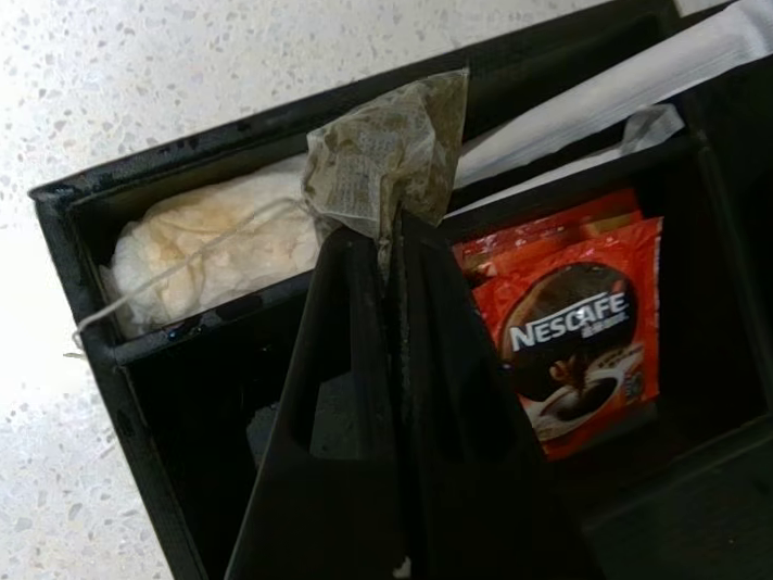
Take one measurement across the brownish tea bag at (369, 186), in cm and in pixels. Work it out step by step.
Real size ~ 3.4 cm
Edge pixels: (315, 217), (461, 136)
Size in the image = sqrt((461 - 315)**2 + (217 - 136)**2) = 167 px
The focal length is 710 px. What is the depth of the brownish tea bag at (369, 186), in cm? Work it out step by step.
Distance from the camera = focal length * real size / size in the image = 710 * 3.4 / 167 = 14.5 cm
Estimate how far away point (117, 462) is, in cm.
21.7
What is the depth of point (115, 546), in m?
0.213
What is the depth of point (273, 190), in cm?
15.7
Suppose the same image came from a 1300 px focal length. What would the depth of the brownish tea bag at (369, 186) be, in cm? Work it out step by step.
Distance from the camera = focal length * real size / size in the image = 1300 * 3.4 / 167 = 26.5 cm
